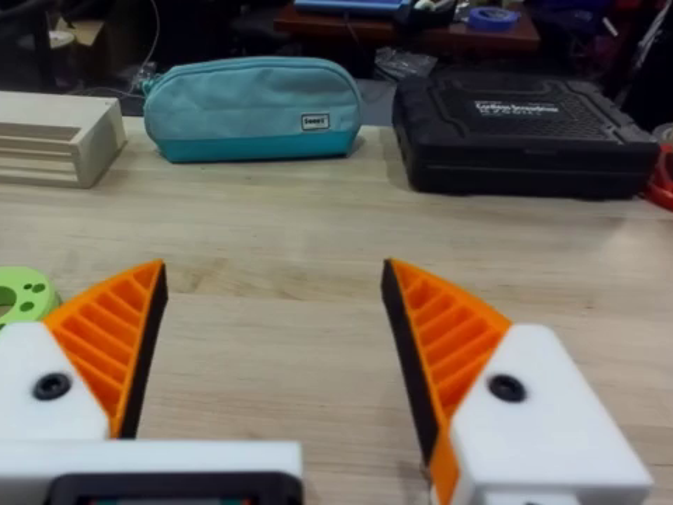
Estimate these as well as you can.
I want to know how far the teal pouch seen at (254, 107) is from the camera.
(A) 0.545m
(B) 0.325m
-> A
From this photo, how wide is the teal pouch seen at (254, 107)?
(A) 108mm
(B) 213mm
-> A
